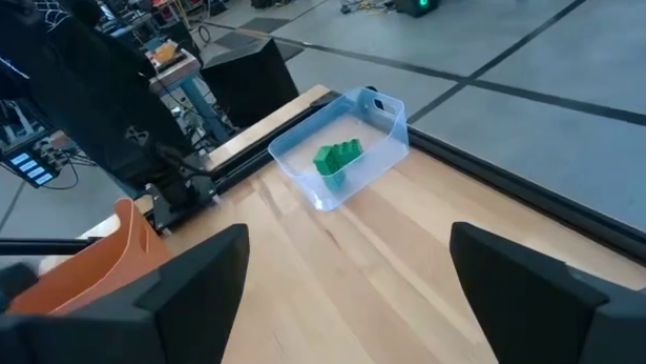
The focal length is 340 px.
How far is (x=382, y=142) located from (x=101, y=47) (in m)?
0.43

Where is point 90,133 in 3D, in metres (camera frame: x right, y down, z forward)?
(-0.340, -0.071, 0.491)

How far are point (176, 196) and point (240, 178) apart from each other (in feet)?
0.38

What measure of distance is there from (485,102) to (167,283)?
82.85 inches

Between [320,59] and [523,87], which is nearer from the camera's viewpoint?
[523,87]

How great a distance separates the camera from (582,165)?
136.9cm

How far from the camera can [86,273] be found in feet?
1.76

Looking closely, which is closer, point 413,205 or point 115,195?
point 413,205

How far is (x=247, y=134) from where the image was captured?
2.573 feet

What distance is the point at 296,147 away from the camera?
62.8 centimetres

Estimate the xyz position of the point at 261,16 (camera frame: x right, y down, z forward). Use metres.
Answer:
(-0.938, -2.504, 5.089)

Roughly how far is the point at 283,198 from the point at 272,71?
1969 millimetres

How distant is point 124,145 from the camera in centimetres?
51.6

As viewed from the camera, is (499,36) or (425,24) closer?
(499,36)

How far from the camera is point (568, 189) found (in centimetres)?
130.6

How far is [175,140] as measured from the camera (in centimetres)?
58.8

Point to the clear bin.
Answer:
[393,130]

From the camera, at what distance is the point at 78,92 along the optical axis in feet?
1.51
